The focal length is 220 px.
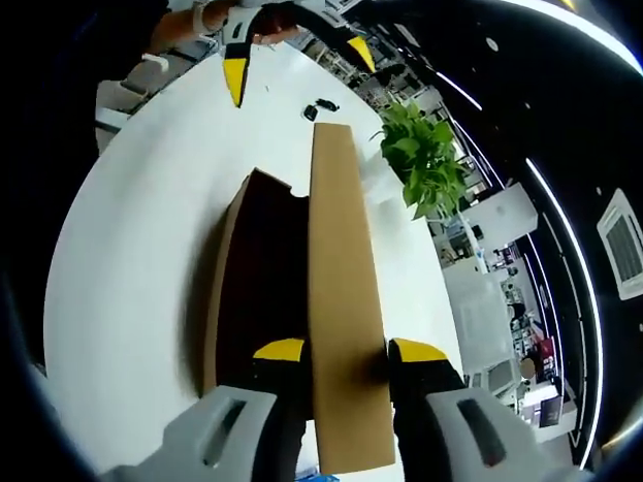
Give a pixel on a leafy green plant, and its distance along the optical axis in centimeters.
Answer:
[423,161], 50.5 centimeters

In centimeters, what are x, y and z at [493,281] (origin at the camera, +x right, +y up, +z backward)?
(80.2, -19.1, -77.3)

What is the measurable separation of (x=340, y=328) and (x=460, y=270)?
2.906 meters

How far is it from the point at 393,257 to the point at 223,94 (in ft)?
2.170

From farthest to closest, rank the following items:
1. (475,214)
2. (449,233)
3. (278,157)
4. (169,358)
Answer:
1. (475,214)
2. (449,233)
3. (278,157)
4. (169,358)

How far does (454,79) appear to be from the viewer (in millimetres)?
3110

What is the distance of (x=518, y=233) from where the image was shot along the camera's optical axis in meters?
3.347

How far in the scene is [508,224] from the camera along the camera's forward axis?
3.527 meters

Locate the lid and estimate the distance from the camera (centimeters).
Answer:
(341, 311), 10.9 centimeters

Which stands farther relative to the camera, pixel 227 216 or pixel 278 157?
pixel 278 157

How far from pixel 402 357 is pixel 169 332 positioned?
250 millimetres

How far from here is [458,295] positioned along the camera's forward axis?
848 millimetres

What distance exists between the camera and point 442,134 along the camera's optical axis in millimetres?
452

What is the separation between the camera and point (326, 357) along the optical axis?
0.095 metres

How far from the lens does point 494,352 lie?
0.634 m

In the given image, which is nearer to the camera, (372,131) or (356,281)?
(356,281)

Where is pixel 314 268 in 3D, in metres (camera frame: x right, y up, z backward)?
(-0.004, -0.016, -0.122)

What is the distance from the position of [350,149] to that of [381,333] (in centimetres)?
16.5

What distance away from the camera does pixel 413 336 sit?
1.706ft
